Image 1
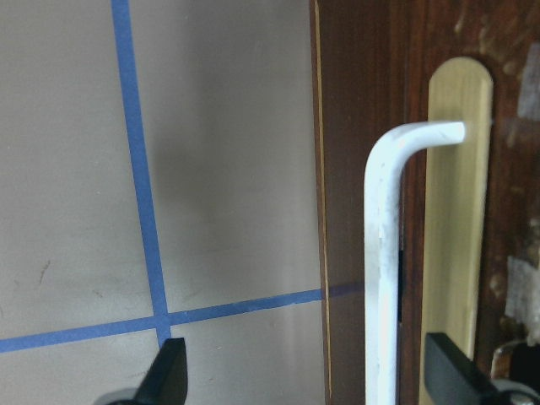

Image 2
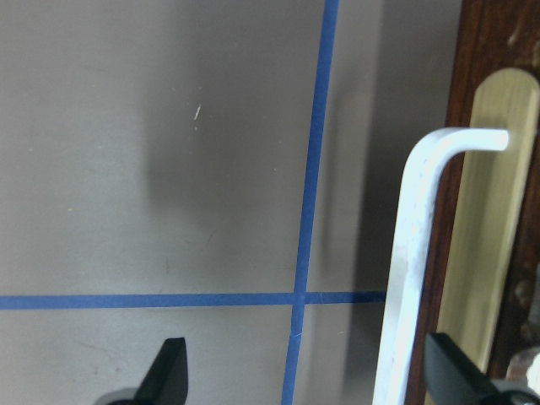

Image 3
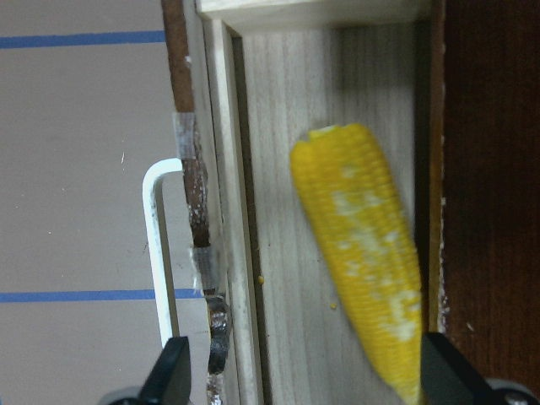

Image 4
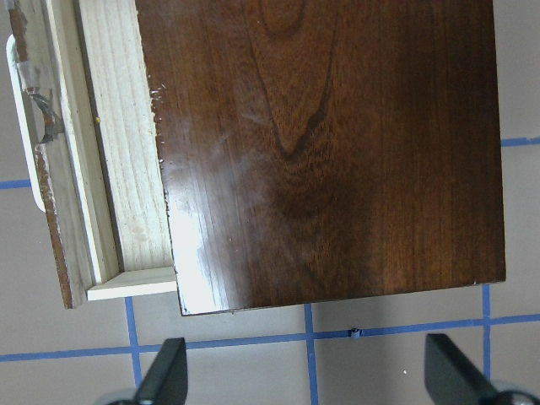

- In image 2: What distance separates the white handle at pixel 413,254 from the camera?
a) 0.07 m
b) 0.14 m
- b) 0.14 m
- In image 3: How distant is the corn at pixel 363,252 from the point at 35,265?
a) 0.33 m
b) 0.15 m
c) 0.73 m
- a) 0.33 m
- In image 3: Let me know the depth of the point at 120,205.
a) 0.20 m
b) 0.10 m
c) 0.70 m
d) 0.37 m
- d) 0.37 m
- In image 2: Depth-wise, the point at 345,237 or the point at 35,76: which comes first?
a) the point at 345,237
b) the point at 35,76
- b) the point at 35,76
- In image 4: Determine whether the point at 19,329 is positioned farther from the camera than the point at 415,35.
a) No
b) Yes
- b) Yes
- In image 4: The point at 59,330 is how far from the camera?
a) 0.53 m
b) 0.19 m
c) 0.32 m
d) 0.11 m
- a) 0.53 m
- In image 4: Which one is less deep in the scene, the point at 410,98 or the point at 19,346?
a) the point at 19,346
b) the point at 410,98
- b) the point at 410,98
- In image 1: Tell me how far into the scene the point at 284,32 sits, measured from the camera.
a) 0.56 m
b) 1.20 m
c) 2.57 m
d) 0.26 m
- d) 0.26 m
